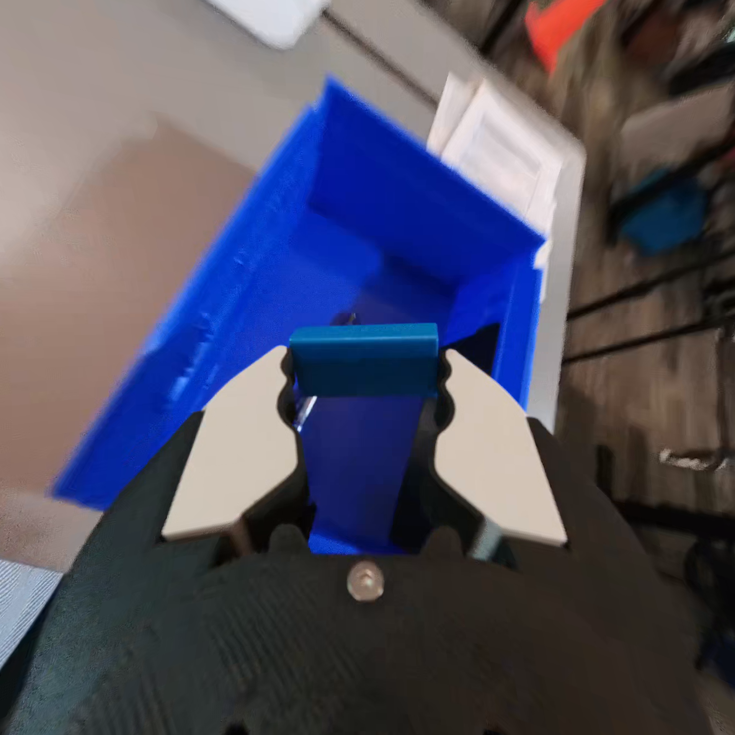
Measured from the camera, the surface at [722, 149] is 1559 millimetres away.
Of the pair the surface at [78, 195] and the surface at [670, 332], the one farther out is the surface at [670, 332].
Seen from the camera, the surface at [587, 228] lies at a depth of 1884 millimetres.
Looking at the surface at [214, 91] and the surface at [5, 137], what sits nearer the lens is the surface at [5, 137].
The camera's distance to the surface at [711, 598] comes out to 1218 millimetres.
